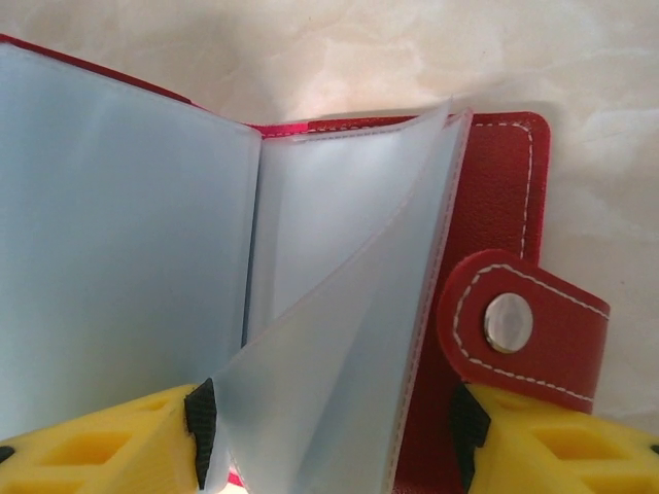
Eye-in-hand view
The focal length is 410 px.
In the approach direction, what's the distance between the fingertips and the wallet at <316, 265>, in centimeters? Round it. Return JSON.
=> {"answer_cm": 3}
